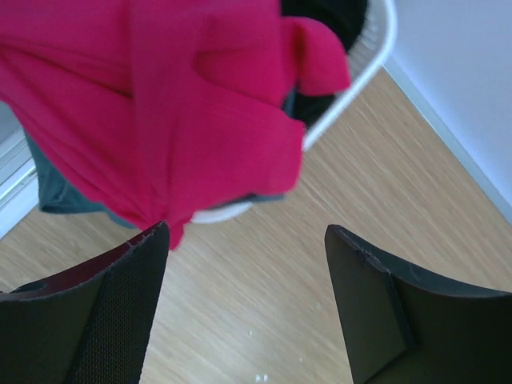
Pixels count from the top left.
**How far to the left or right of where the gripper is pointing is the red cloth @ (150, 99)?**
It comes to 6.2 centimetres left.

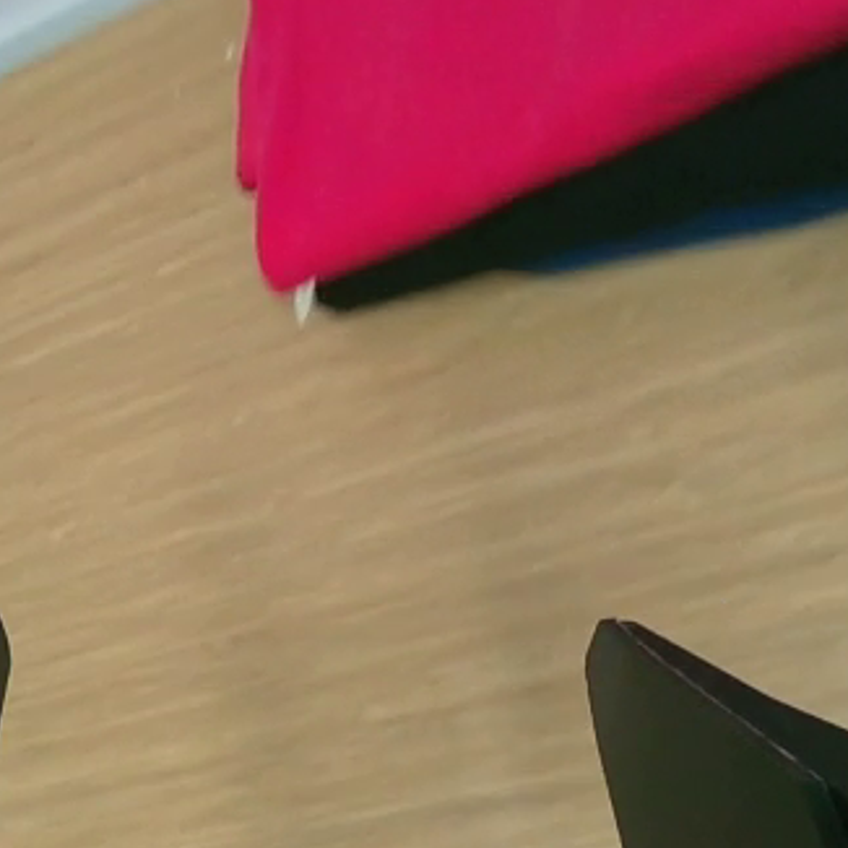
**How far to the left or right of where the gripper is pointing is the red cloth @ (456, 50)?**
It comes to 5.0 centimetres right.

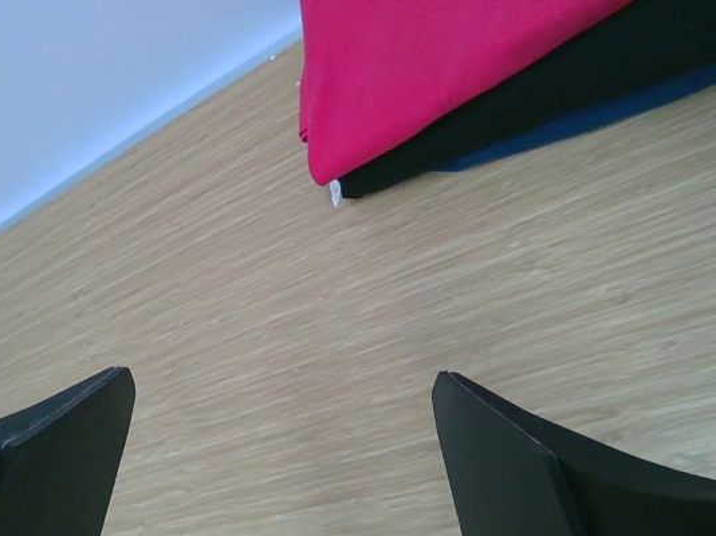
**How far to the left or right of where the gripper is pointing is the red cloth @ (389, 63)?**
It comes to 6.8 centimetres right.

